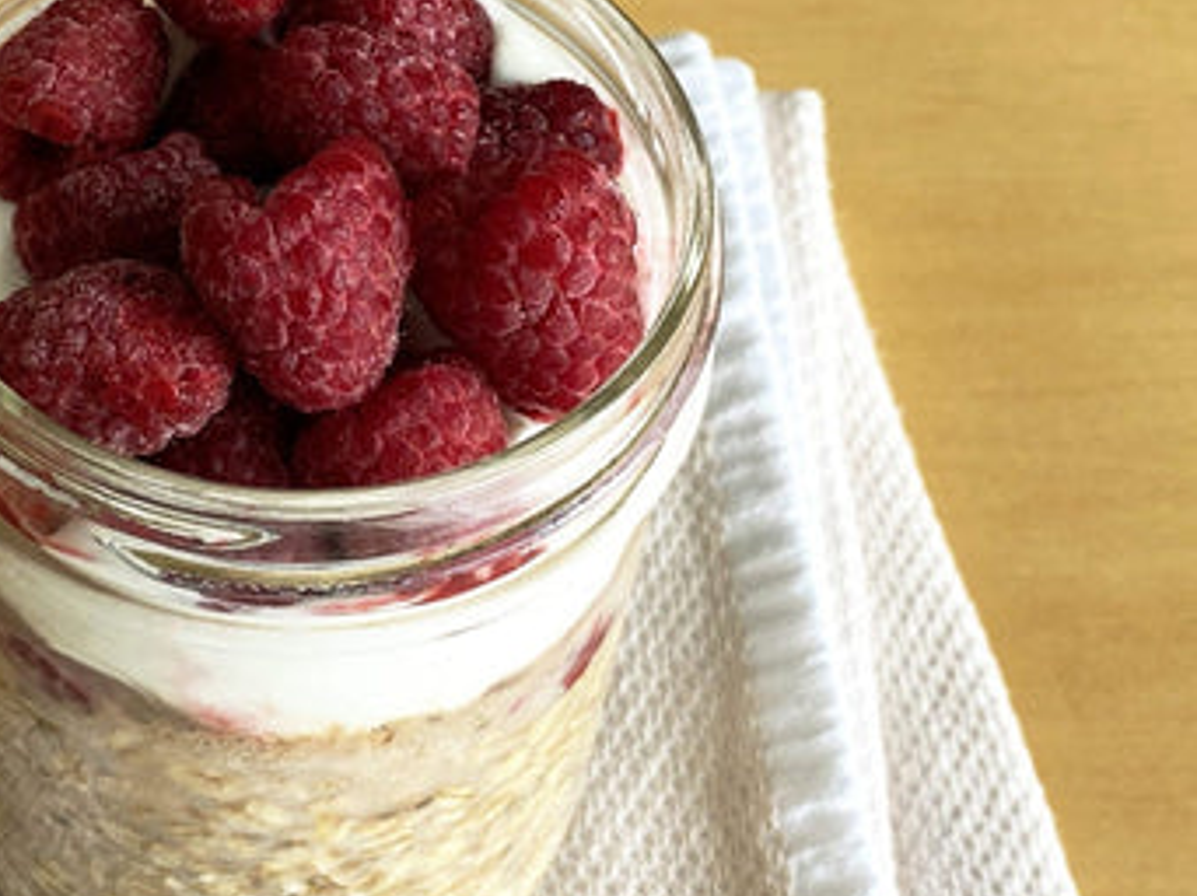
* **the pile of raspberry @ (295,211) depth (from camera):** 296 mm
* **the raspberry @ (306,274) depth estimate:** 294 mm
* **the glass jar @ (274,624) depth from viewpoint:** 307 mm
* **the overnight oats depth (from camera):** 310 mm
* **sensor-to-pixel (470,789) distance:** 345 mm
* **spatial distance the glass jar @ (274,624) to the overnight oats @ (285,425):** 19 mm
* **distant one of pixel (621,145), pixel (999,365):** pixel (999,365)
